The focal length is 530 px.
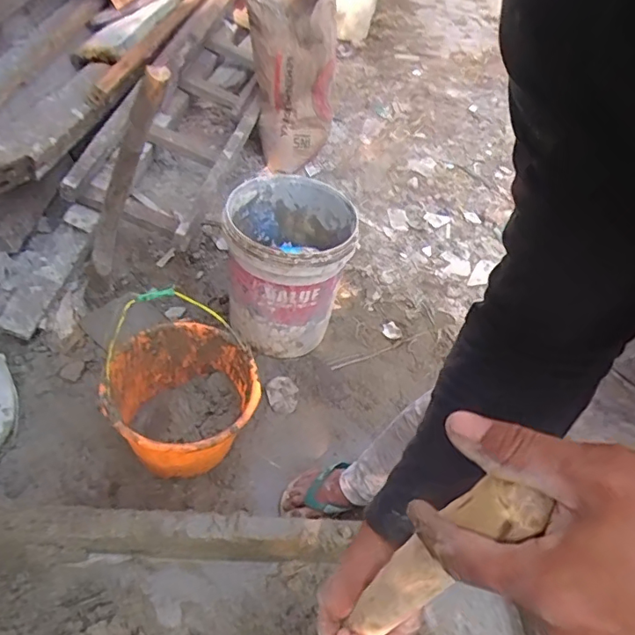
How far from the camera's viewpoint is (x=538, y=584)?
0.692 feet

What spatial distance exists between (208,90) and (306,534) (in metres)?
1.866

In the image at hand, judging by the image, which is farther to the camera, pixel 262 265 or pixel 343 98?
pixel 343 98

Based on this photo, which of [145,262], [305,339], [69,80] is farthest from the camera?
[69,80]

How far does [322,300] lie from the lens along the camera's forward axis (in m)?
1.258

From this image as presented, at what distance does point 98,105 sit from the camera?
62.02 inches

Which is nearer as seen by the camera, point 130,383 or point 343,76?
point 130,383

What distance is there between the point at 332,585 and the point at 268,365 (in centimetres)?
86.8

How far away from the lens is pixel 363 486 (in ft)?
3.350

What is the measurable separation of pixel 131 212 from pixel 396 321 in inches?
30.86

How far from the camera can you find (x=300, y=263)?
111.3 cm

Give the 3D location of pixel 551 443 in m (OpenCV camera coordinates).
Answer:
(0.100, 0.054, 0.225)

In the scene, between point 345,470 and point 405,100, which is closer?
point 345,470

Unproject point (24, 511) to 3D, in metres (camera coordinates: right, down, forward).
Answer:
(-0.496, 0.328, 0.891)

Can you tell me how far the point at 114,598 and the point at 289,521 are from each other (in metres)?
0.303

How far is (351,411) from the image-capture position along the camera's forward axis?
4.190 ft

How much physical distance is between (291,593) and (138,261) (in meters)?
0.993

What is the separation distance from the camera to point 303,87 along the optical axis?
6.128 ft

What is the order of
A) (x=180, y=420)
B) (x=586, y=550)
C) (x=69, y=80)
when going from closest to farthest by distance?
(x=586, y=550)
(x=180, y=420)
(x=69, y=80)

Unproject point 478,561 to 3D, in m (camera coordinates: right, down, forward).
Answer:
(0.072, 0.109, 0.236)

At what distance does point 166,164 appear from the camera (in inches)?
74.97

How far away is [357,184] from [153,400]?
121.6 cm

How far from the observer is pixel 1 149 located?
4.264 feet
